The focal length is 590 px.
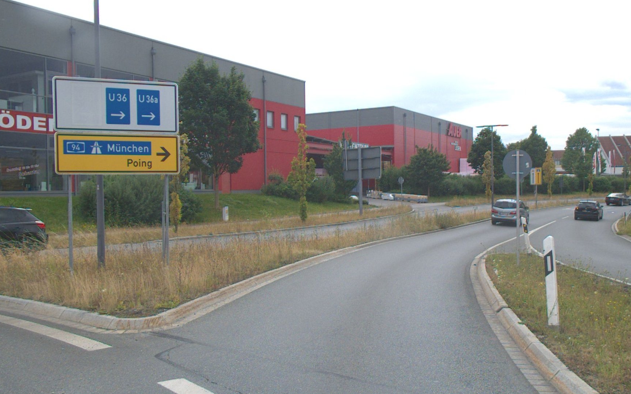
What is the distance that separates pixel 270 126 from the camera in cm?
5572

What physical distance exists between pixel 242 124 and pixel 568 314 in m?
32.4

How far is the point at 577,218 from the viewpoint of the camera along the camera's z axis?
4458 cm

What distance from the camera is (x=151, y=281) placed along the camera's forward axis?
9.18 meters

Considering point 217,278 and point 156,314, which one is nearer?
point 156,314

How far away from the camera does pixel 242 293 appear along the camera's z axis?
1020 centimetres

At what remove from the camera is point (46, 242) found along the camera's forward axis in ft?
43.7

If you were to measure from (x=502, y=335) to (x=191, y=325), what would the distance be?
12.7ft

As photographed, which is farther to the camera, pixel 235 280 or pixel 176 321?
pixel 235 280

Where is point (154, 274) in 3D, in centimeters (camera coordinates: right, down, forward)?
(-279, 129, 1030)

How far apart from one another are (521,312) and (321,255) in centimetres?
902

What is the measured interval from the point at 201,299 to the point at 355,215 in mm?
35922

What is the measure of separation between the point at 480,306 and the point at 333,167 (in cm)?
4701

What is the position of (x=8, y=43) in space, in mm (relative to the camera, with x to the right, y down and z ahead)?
(-5067, -2422, 9834)

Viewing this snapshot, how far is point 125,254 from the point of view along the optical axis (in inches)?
565

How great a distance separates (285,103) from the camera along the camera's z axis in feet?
190

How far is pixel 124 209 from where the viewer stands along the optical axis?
30.7 meters

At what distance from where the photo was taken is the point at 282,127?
57084 millimetres

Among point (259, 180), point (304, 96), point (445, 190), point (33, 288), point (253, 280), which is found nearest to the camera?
point (33, 288)

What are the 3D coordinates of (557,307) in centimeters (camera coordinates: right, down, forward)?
(356, 156, 856)

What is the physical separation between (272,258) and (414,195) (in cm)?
5323

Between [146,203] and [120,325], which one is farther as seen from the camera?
[146,203]

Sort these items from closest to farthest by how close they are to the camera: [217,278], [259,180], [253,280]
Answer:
[217,278] < [253,280] < [259,180]
